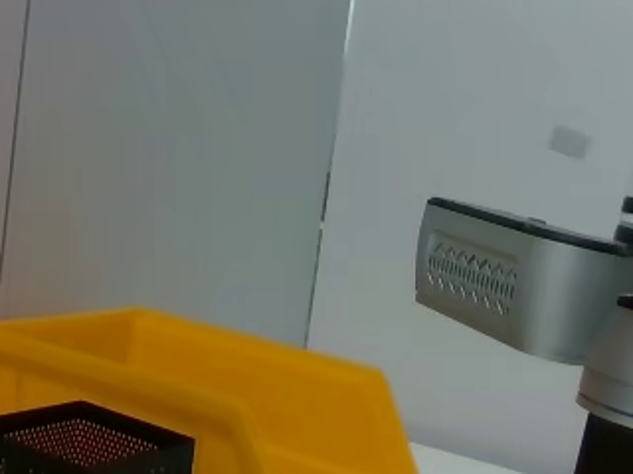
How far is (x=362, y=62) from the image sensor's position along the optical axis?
1.039m

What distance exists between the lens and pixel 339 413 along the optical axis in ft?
2.266

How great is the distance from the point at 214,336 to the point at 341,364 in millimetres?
88

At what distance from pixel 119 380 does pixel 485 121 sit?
49.9cm

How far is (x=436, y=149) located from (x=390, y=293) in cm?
13.0

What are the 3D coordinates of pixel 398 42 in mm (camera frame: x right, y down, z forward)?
(69, -165, 1027)

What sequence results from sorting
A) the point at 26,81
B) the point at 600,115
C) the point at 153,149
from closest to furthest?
the point at 26,81 → the point at 153,149 → the point at 600,115

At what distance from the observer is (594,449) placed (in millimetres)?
445

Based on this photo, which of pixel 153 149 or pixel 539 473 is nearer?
pixel 153 149

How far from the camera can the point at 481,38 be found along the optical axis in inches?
39.46

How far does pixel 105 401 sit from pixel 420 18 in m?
0.526

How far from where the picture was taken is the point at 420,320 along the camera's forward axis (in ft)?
3.397

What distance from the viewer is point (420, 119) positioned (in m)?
1.025

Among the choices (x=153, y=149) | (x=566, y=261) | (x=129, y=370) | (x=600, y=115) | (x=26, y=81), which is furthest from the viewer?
(x=600, y=115)

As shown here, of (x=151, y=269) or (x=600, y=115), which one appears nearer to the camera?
(x=151, y=269)

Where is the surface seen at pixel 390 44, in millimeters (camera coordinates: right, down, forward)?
(63, -164, 1029)

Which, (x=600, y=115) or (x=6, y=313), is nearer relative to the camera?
(x=6, y=313)

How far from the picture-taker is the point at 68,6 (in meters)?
0.704

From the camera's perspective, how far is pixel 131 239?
31.59 inches

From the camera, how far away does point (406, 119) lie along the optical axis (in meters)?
1.029

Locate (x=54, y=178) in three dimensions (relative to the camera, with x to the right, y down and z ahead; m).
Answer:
(-0.158, -0.035, 0.720)

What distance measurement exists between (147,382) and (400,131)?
1.622 feet

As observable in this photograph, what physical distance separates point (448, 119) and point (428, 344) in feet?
0.630
